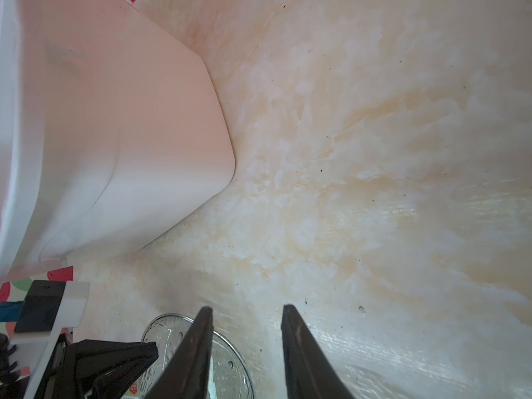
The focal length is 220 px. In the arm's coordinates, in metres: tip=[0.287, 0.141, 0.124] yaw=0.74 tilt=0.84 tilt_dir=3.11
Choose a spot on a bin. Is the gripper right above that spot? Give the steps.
Bin: pixel (113, 137)
Going straight down, the gripper lands at: (332, 270)
Gap right in the image: about -0.096 m
Gap up in the image: about 0.089 m
Image right, in the arm's axes = (cos(yaw), sin(yaw)) = (cos(0.74), sin(0.74)) = (0.738, 0.674)
Image up, in the arm's axes = (-sin(yaw), cos(yaw)) = (-0.674, 0.738)
Move = gap right * image right + gap up * image up = -0.096 * (0.738, 0.674) + 0.089 * (-0.674, 0.738) = (-0.131, 0.001) m
Target = tip + move = (0.287, 0.141) + (-0.131, 0.001) = (0.156, 0.142) m
Length of the move = sqrt((-0.131)^2 + 0.001^2) = 0.131 m
Lined up (within 0.02 m)? 0.131 >= 0.02, so no
